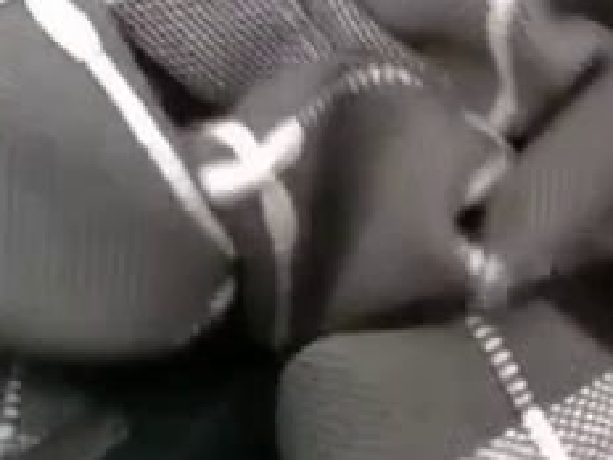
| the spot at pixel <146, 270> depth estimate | 0.08 meters. |
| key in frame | No. |
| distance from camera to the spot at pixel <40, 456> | 0.07 meters. |
